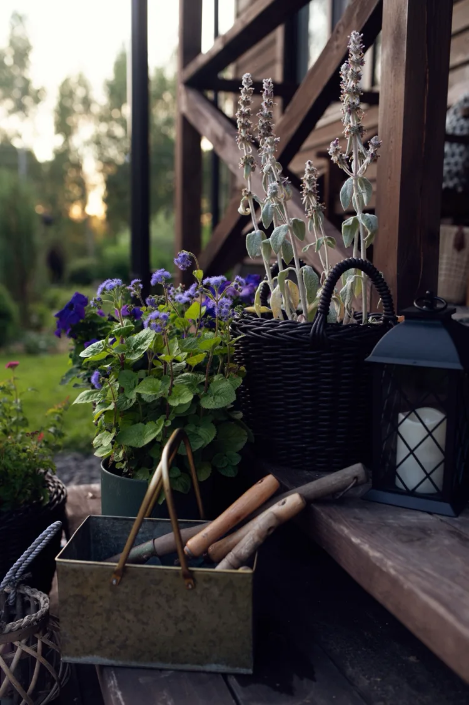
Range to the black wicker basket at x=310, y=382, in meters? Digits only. 1.50
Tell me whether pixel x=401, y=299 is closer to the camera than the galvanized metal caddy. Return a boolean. false
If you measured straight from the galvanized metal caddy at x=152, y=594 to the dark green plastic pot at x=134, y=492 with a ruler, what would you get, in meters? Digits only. 0.26
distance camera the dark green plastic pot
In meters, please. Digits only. 1.56
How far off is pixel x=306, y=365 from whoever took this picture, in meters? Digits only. 1.50
